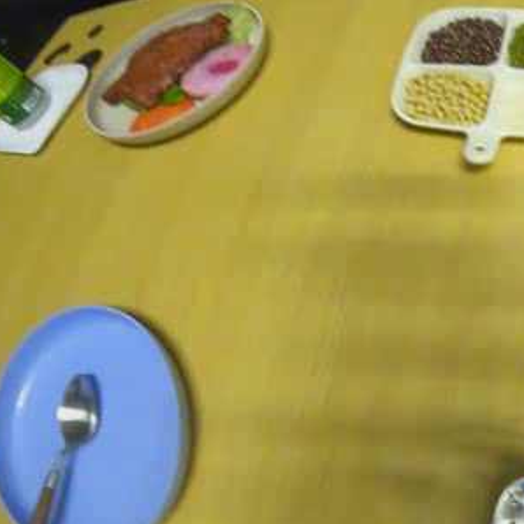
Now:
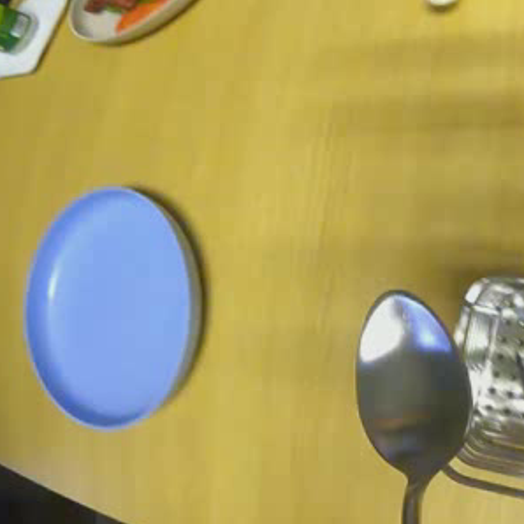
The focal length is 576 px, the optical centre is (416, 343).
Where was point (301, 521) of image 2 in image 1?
out of view
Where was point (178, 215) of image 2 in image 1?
[173, 351]
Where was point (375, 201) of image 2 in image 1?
[388, 365]
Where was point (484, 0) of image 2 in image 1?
[519, 162]
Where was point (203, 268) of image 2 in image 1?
[194, 413]
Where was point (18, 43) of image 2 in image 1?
[26, 118]
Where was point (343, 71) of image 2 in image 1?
[367, 221]
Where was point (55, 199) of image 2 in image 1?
[38, 301]
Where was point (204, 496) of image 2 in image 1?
out of view
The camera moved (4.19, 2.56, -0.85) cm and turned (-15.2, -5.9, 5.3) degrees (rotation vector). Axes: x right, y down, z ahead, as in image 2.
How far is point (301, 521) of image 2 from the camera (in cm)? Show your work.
Same point in image 1: out of view, so can't triangulate
Estimated depth ≈ 38.1 cm
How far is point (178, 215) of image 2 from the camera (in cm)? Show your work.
Same point in image 1: (173, 351)
Lens distortion: too large to triangulate
Estimated depth ≈ 41.0 cm
